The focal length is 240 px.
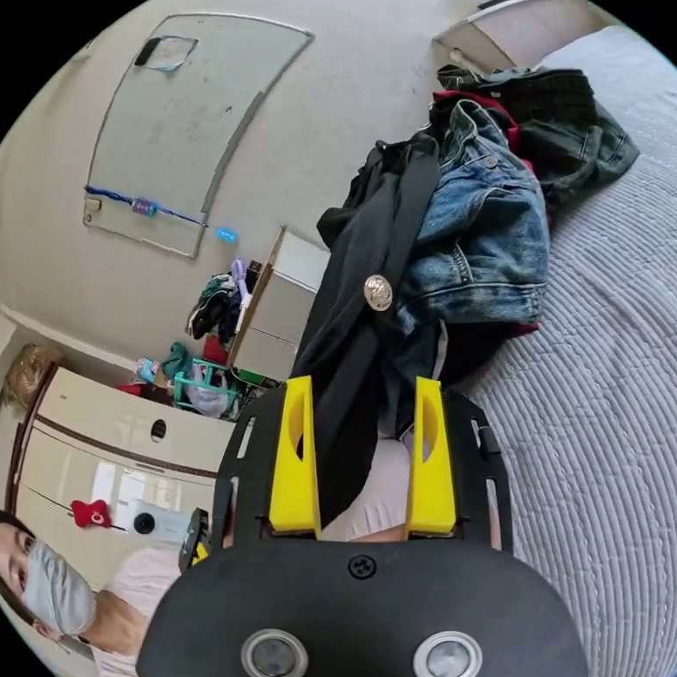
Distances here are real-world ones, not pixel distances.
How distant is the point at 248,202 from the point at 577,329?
152.6cm

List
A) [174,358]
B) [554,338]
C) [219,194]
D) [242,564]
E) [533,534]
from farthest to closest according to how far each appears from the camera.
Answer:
[174,358], [219,194], [554,338], [533,534], [242,564]

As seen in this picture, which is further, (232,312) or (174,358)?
(174,358)

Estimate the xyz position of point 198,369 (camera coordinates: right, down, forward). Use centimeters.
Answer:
(-128.3, 24.4, 201.4)

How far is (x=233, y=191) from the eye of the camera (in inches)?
47.06

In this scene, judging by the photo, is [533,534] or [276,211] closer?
[533,534]

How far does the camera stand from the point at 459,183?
9.78 inches

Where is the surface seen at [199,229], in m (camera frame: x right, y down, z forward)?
(-0.849, -0.684, 1.308)

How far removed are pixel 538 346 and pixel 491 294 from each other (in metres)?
0.106

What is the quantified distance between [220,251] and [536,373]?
5.482ft

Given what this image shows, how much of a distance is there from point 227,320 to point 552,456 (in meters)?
1.460

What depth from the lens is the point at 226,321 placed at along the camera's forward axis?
133.2 cm

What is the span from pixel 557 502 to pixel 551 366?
15.7 cm

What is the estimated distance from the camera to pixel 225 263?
4.898ft

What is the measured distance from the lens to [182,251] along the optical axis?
4.503ft

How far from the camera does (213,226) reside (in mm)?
1315

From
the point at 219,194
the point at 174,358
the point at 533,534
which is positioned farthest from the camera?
the point at 174,358

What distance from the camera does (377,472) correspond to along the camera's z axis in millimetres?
310

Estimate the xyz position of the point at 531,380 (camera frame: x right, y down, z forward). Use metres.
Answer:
(0.232, 0.043, 0.232)

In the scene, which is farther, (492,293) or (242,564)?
(492,293)

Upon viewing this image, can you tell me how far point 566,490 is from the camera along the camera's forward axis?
0.144 m

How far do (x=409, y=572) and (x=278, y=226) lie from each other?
1568 mm

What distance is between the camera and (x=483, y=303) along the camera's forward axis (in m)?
0.224
